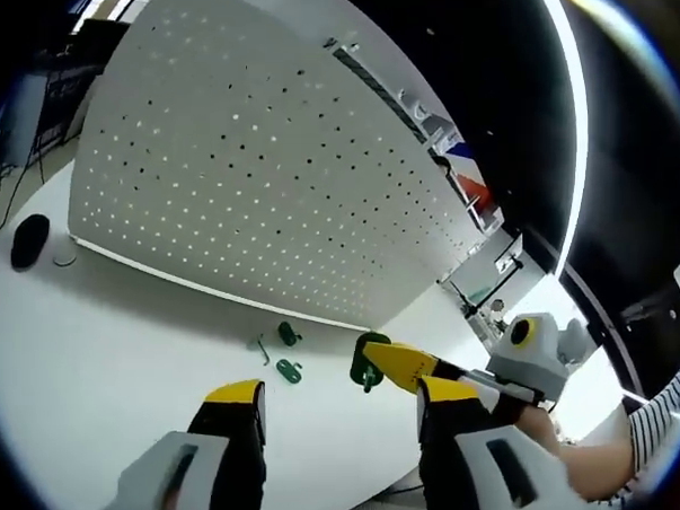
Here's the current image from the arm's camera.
**Figure out whether the surface at 399,375 or the surface at 212,451 is nearer the camera.**
The surface at 212,451.

**Depth of the surface at 168,100 from the viewer?**
About 0.160m.

**need distance the surface at 347,368 to the surface at 399,375**
About 0.343m.

**Depth estimate for the surface at 336,332, please.**
About 0.506m.

**Say which is nearer to the lens: the surface at 480,262 or the surface at 347,368.**
The surface at 347,368.

